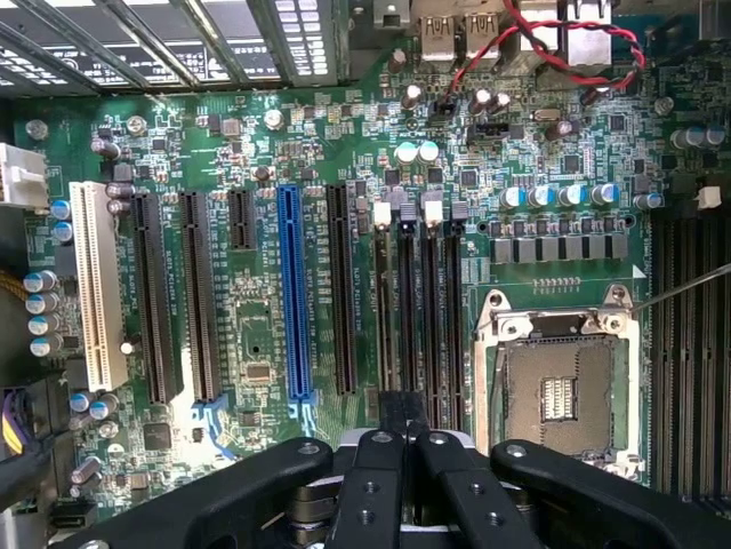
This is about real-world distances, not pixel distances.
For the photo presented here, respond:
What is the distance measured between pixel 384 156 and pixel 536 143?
0.221 feet

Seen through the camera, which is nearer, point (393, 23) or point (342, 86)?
point (393, 23)

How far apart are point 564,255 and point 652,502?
129 mm

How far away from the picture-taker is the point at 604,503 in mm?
84

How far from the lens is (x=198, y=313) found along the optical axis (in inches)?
7.62

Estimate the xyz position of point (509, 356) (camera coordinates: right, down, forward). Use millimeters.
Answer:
(65, 34, 202)

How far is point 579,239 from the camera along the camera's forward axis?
7.69 inches

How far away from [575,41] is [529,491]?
157 mm

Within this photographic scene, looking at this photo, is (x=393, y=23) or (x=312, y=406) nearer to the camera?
(x=393, y=23)

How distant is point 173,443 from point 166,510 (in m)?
0.139

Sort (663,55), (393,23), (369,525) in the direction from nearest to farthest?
(369,525) → (393,23) → (663,55)

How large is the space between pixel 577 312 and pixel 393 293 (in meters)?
0.083

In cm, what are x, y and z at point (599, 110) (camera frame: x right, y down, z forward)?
(10.4, -7.5, 19.7)

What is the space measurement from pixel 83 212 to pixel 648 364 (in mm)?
255

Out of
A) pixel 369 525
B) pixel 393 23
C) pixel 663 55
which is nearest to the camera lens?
pixel 369 525

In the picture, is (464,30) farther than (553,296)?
No

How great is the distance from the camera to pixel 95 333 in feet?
0.603

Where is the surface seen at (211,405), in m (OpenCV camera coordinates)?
(-0.065, 0.053, 0.190)

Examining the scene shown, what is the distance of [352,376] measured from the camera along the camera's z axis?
0.197 m

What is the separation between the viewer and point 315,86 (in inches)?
7.59

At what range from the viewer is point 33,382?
18.0 cm

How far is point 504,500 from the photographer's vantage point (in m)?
0.082

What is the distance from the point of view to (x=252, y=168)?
7.68 inches
